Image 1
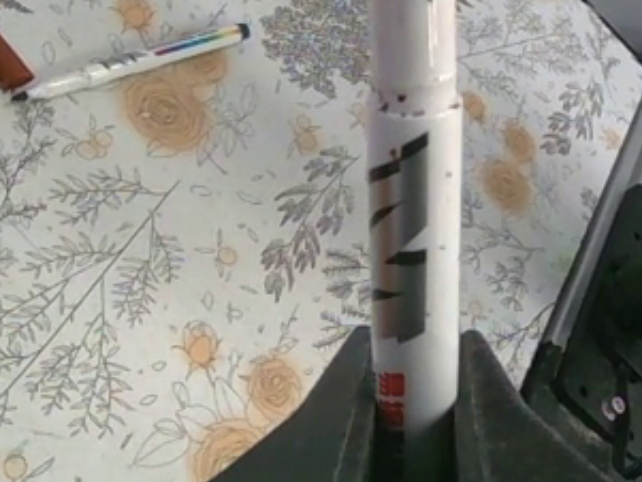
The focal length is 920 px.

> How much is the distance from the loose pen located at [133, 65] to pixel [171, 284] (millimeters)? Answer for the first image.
106 mm
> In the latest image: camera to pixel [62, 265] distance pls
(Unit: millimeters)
387 mm
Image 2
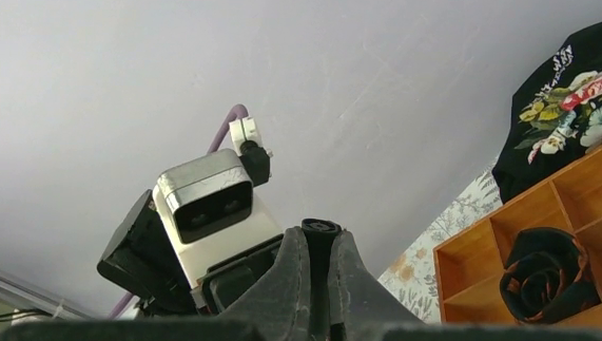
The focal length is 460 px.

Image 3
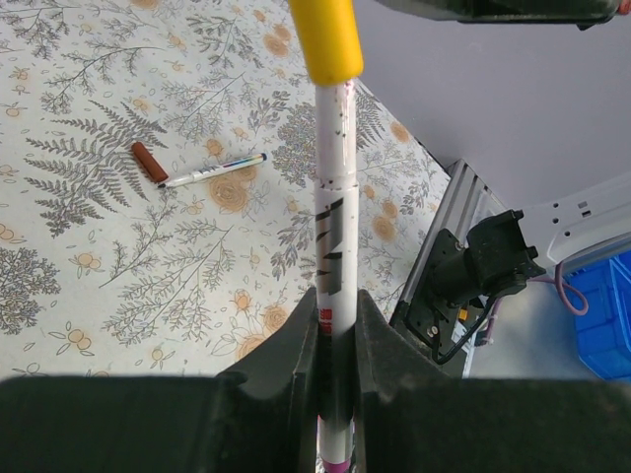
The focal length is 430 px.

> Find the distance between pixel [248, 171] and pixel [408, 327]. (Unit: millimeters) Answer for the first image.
363 mm
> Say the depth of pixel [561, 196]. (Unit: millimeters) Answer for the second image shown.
480 mm
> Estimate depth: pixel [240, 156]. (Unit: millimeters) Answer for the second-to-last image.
245 mm
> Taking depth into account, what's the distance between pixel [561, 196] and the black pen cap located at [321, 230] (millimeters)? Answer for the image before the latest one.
441 mm
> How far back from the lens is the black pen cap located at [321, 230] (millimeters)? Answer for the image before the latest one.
137 mm
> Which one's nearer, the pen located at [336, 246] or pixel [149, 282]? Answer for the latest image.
the pen located at [336, 246]
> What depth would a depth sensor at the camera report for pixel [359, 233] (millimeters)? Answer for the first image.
478 mm
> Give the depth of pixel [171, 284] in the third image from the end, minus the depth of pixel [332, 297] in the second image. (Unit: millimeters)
319 mm
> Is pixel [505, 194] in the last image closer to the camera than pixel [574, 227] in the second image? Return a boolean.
false
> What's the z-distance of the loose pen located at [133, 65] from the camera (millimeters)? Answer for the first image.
437 mm
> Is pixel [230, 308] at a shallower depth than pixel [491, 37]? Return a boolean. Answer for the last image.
true
